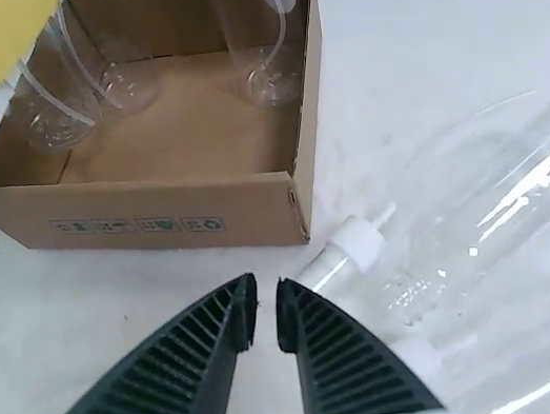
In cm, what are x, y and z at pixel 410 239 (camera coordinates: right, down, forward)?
(6.3, 1.5, 21.9)

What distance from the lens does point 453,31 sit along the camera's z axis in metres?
0.290

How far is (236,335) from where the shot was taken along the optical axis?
125 millimetres

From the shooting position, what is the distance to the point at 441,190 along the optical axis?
231 mm

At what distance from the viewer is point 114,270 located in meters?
0.242

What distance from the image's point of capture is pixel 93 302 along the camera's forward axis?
0.768ft

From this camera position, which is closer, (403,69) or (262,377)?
(262,377)

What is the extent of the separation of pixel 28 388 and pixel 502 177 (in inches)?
9.52

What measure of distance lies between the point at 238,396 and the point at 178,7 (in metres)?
0.215

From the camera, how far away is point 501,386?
18.0 cm

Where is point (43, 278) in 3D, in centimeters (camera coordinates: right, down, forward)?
(-12.0, 3.7, 24.7)

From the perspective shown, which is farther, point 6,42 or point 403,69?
point 403,69

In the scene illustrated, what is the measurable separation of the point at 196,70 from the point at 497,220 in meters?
0.203

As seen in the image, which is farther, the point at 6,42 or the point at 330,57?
the point at 330,57

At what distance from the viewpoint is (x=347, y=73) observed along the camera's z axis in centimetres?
28.7

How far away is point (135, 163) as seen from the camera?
27.7cm

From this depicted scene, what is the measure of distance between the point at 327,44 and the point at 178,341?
24.4 cm

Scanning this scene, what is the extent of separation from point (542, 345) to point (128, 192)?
0.575 ft

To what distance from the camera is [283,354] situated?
0.665 feet

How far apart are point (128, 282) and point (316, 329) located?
148 millimetres

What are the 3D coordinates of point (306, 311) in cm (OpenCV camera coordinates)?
(0.8, 2.7, 12.2)
